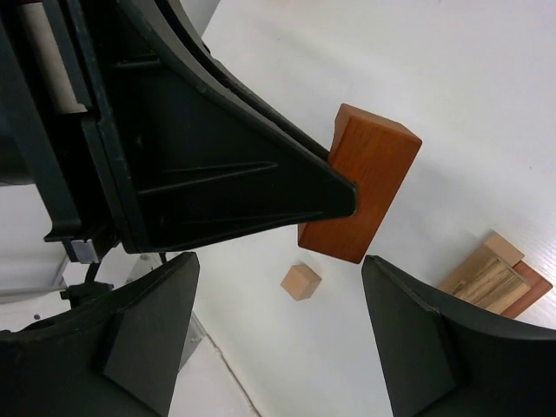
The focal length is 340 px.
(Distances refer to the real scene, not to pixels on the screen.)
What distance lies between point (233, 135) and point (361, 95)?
0.320 m

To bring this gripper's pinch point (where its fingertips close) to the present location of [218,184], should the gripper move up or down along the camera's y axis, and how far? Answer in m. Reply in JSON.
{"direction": "up", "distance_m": 0.032}

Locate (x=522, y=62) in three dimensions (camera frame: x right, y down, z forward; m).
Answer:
(0.217, -0.137, 0.308)

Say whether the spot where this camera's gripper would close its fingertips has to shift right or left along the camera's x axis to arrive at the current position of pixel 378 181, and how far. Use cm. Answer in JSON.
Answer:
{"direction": "right", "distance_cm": 4.0}

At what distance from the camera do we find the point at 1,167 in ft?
0.373

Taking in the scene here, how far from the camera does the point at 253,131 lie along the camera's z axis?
11.6 centimetres

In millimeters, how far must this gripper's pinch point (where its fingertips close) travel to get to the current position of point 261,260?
318

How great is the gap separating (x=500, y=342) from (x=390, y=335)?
0.193 feet

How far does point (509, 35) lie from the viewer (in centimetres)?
31.5

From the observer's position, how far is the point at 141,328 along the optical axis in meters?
0.090

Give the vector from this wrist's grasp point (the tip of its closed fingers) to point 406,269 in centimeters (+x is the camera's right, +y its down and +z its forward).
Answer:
(12.9, 3.7, 20.4)

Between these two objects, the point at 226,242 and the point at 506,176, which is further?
the point at 226,242

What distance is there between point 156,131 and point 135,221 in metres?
0.031

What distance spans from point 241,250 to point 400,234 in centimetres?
22.3

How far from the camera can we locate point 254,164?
12.2 centimetres

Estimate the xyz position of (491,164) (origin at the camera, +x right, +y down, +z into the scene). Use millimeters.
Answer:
(193, -45, 316)

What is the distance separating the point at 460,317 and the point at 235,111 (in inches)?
3.38

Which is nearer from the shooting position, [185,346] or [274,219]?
[274,219]

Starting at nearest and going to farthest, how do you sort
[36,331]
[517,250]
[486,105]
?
[36,331], [517,250], [486,105]

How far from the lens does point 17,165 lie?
4.48 inches

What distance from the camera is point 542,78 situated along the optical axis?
0.298m

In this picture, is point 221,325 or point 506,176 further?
point 221,325

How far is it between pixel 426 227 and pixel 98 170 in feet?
1.029

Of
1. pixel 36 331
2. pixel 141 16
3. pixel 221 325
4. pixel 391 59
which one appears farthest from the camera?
pixel 221 325

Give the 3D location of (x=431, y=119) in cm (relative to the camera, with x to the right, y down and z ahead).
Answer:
(15.1, -9.6, 35.0)

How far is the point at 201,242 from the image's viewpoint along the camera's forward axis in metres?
0.126

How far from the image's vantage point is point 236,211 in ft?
0.426
